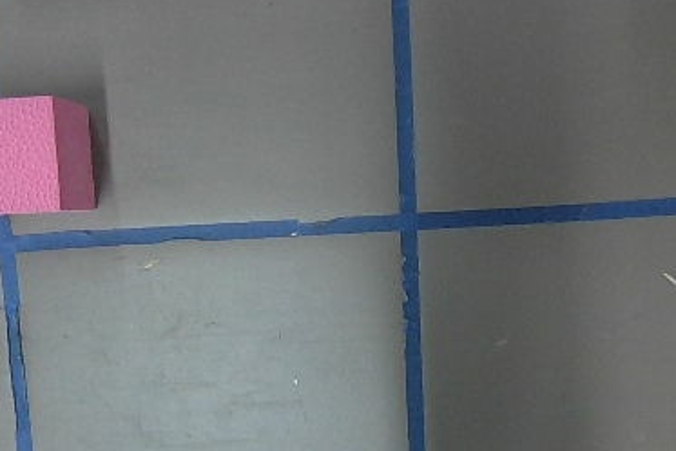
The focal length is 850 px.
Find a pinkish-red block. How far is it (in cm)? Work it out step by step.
Position in the image: (17, 154)
Opposite edges: (13, 99), (22, 213)
Apparent size = √((22 - 13)² + (213 - 99)²) = 114 px
Physical size ≈ 5.9 cm
Depth = focal length · physical size / apparent size = 850 · 5.9 / 114 = 44.0 cm
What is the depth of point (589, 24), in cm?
46.8
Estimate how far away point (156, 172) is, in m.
0.495
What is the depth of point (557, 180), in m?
0.481
